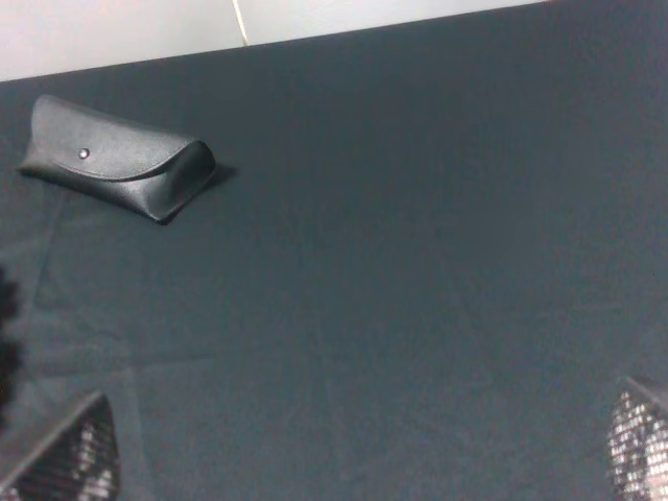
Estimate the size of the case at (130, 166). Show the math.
Real span ≈ 15.3 cm
Edges: (30, 137), (202, 188)
Apparent span = √((202 - 30)² + (188 - 137)²) = 179 px
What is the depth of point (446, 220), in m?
0.459
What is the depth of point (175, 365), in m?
0.405
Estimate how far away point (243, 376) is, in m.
0.394
